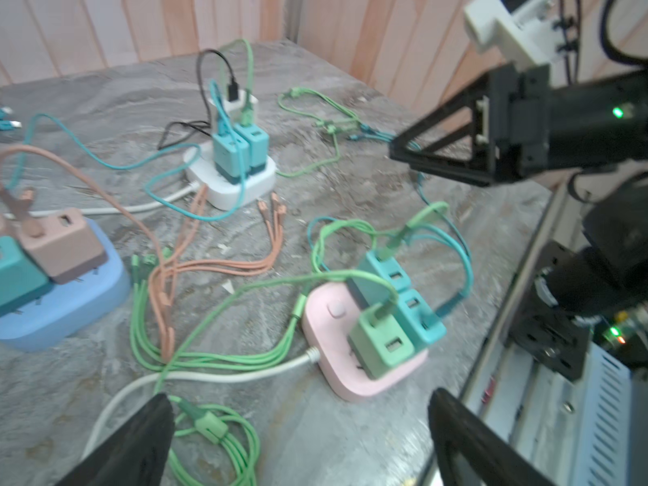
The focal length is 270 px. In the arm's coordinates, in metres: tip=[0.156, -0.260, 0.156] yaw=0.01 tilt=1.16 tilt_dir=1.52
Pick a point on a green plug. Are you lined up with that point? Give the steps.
Green plug: at (381, 342)
Where the gripper would land if lowered vertically: (270, 452)
Offset right in the picture ≈ 0.069 m
Offset up in the picture ≈ 0.053 m
Picture right, in the arm's axes = (cos(yaw), sin(yaw)) = (cos(0.01), sin(0.01)) = (1.000, 0.010)
Picture up, in the arm's axes = (-sin(yaw), cos(yaw)) = (-0.010, 1.000)
Move = offset right × picture right + offset up × picture up = 0.069 × (1.000, 0.010) + 0.053 × (-0.010, 1.000) = (0.068, 0.054) m
New position = tip + move = (0.156, -0.260) + (0.068, 0.054) = (0.224, -0.206) m
Distance to move = √(0.068² + 0.054²) = 0.087 m
Lined up (within 0.02 m)? 0.087 ≥ 0.02, so no
